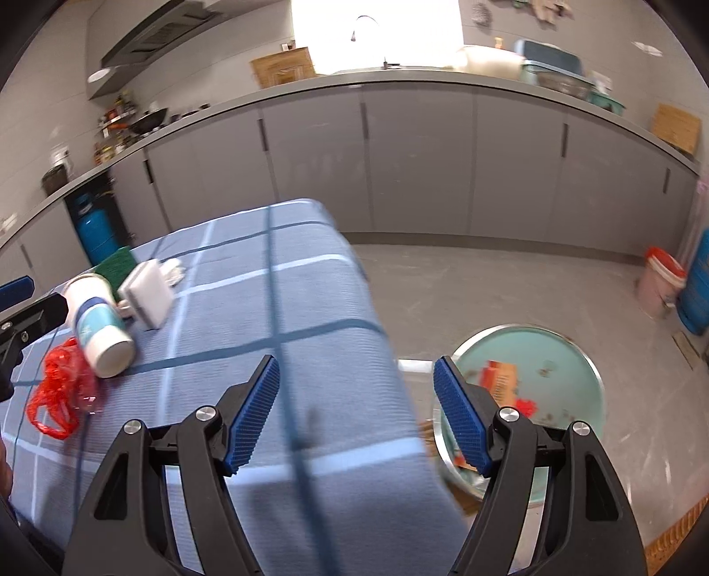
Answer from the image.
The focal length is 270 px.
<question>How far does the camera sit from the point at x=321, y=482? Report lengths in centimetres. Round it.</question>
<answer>The point at x=321, y=482 sits about 12 cm away.</answer>
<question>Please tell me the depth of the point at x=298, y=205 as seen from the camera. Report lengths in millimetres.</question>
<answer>Roughly 439 mm.</answer>
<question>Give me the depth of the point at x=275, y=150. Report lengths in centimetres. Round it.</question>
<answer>Around 102 cm.</answer>
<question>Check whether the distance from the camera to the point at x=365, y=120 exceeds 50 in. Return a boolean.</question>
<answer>False</answer>
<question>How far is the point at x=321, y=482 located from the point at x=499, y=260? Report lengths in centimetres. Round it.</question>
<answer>Straight line: 120 cm.</answer>
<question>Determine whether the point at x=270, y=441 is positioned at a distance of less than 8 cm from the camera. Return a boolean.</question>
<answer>False</answer>
